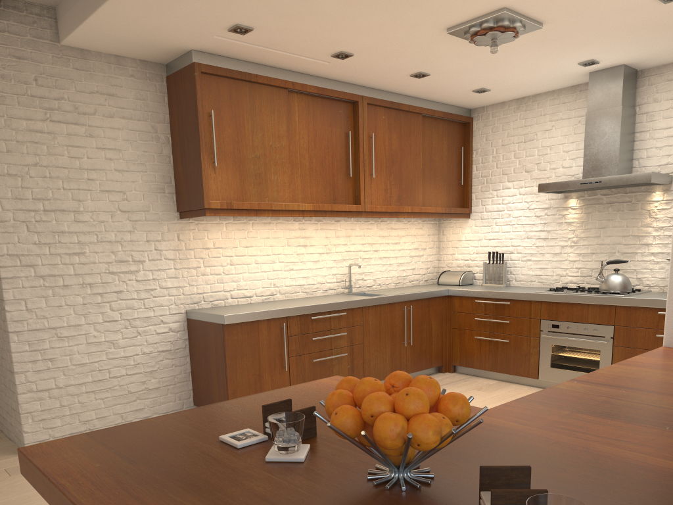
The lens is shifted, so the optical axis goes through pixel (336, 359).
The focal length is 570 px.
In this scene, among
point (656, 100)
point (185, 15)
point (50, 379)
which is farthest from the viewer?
point (656, 100)

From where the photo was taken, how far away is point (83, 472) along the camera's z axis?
1328 mm

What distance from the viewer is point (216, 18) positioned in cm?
356

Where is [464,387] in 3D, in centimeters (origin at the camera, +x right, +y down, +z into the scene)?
(126, 28, 562)

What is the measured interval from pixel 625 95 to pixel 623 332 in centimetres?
201

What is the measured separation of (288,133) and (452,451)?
400 cm

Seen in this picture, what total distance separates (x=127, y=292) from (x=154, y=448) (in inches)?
129

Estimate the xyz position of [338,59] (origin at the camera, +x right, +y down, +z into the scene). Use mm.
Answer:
(13, -2312, 4420)

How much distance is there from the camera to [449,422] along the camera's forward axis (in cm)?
113

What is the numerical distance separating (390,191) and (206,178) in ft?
6.63

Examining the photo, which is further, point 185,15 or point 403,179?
point 403,179

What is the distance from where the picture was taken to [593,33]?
159 inches

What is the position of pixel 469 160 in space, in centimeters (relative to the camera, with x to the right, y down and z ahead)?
(146, -218, 630)

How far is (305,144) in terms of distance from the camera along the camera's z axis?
4915 millimetres

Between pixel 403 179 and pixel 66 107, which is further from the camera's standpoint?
pixel 403 179

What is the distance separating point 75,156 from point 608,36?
3895 mm

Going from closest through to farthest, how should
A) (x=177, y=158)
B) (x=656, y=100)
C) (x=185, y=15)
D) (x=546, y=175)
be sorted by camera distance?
(x=185, y=15)
(x=177, y=158)
(x=656, y=100)
(x=546, y=175)

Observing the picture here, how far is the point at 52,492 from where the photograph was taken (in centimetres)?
129

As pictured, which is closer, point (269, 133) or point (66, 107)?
point (66, 107)

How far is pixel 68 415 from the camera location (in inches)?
168

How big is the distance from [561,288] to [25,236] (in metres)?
4.56

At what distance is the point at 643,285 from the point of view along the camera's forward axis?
17.0 ft

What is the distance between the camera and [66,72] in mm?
3967
